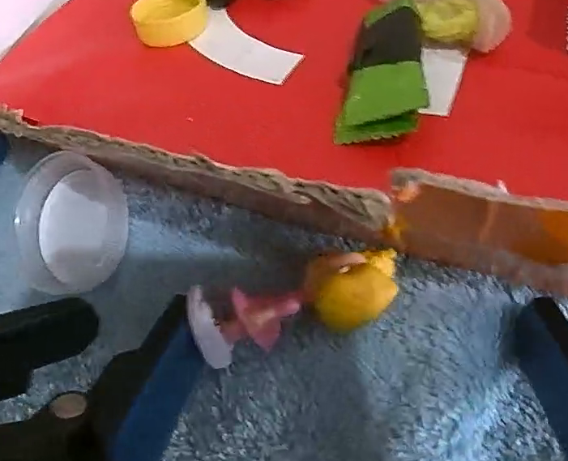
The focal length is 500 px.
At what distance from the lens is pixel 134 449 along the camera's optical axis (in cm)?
7.8

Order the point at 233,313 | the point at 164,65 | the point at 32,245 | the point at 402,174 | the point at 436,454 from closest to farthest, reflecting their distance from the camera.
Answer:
the point at 402,174 → the point at 436,454 → the point at 233,313 → the point at 32,245 → the point at 164,65

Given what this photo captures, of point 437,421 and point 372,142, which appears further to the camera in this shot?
point 372,142

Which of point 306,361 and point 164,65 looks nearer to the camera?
point 306,361

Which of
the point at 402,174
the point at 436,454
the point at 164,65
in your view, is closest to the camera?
the point at 402,174

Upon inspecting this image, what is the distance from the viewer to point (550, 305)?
10.1 cm

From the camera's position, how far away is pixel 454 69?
153 mm

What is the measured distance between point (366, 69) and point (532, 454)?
116mm

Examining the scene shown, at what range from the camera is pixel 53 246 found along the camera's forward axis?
5.68 inches

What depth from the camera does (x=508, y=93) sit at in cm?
14.4

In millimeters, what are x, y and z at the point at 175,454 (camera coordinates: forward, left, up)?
(111, 28, -54)

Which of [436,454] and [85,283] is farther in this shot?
[85,283]

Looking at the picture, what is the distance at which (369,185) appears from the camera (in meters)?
0.13

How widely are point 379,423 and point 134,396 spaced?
55 millimetres

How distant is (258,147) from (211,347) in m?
0.06

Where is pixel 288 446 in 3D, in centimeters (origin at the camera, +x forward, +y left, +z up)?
(10.8, 0.0, -5.0)

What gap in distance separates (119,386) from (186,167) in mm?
42

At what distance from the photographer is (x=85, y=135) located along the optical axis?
9.8 centimetres

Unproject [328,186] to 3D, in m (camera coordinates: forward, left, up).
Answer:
(0.077, -0.007, 0.007)

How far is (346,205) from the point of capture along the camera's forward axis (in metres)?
0.08

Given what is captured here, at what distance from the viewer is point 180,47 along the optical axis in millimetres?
179

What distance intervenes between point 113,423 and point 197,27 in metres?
0.15

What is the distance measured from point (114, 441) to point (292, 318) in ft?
0.20
